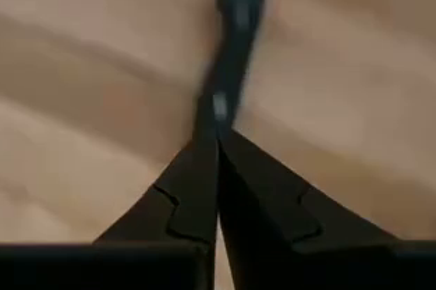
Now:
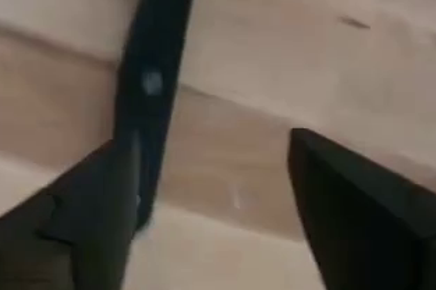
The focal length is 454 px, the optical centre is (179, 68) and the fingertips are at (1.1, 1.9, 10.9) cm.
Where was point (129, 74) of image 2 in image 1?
[205, 100]
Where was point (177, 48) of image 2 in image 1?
[239, 79]
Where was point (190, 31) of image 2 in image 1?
[250, 70]
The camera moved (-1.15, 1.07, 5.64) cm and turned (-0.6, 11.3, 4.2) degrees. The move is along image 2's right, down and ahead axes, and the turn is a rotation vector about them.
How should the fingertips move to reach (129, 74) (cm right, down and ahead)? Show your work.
In image 1: (205, 100)
Lens distortion: small
With the camera's turn undone = (205, 100) rotated by (0.6, -11.3, -4.2) degrees = (117, 97)
Parallax in y = 97 − 74 = 23 px
Pixels from centre = 97 − 68 = 29 px
Depth = (focal length × move down − pixels from centre × move ahead) ÷ parallax = (454 × 1.07 − 29 × 5.64) ÷ 23 = (485.78 − 163.56) ÷ 23 = 322.22 ÷ 23 = 14.0 cm
Right of the camera = (x − centre x) × depth ÷ focal length = (129 − 179) × 14.0 ÷ 454 = -1.5 cm
Down from the camera = (y − centre y) × depth ÷ focal length = (74 − 68) × 14.0 ÷ 454 = 0.2 cm
From the fingertips = (right, down, depth) − fingertips = (-1.5, 0.2, 14.0) − (1.1, 1.9, 10.9) = (-2.6, -1.7, 3.1) cm
Between the fingers? no
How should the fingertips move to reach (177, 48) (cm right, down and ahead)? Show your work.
In image 1: (239, 79)
Lens distortion: small
With the camera's turn undone = (239, 79) rotated by (0.6, -11.3, -4.2) degrees = (150, 73)
Parallax in x = 150 − 177 = -27 px
Pixels from centre = 150 − 179 = -29 px
Depth = (focal length × move right − pixels from centre × move ahead) ÷ parallax = (454 × (-1.15) − (-29) × 5.64) ÷ (-27) = (-522.1 − (-163.56)) ÷ (-27) = -358.54 ÷ (-27) = 13.3 cm
Right of the camera = (x − centre x) × depth ÷ focal length = (177 − 179) × 13.3 ÷ 454 = -0.1 cm
Down from the camera = (y − centre y) × depth ÷ focal length = (48 − 68) × 13.3 ÷ 454 = -0.6 cm
From the fingertips = (right, down, depth) − fingertips = (-0.1, -0.6, 13.3) − (1.1, 1.9, 10.9) = (-1.2, -2.5, 2.4) cm
Between the fingers? no
